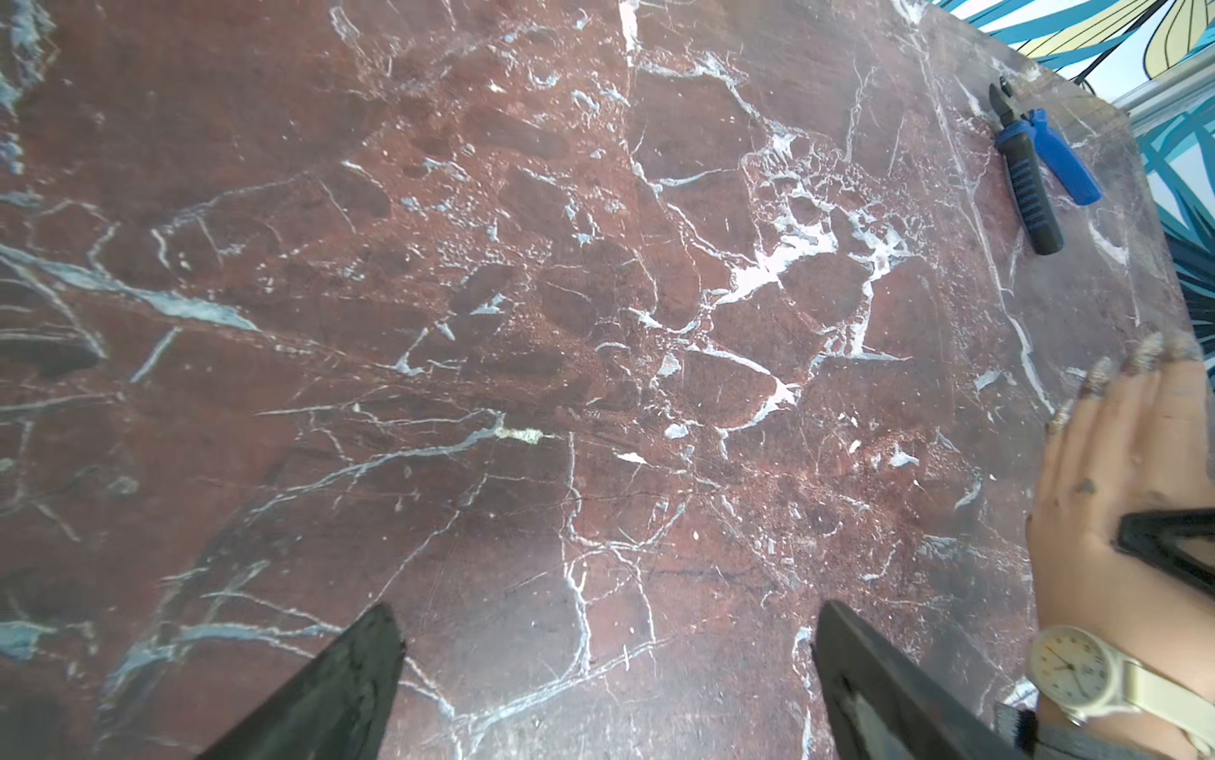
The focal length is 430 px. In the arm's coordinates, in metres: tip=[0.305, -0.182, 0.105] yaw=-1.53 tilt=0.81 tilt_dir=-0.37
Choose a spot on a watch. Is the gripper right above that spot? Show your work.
Watch: at (1082, 674)
Where the gripper would land: (522, 564)
Offset right in the image ~ 0.258 m
Offset up in the image ~ -0.054 m
Image right, in the arm's axes = (cos(yaw), sin(yaw)) = (cos(-1.53), sin(-1.53)) = (0.041, -0.999)
Image up, in the arm's axes = (-sin(yaw), cos(yaw)) = (0.999, 0.041)
Move = offset right * image right + offset up * image up = 0.258 * (0.041, -0.999) + (-0.054) * (0.999, 0.041) = (-0.043, -0.260) m
New position = tip + move = (0.305, -0.182) + (-0.043, -0.260) = (0.262, -0.442) m
Distance to move = sqrt((-0.043)**2 + (-0.260)**2) = 0.264 m
Lined up (within 0.02 m)? 0.264 >= 0.02, so no
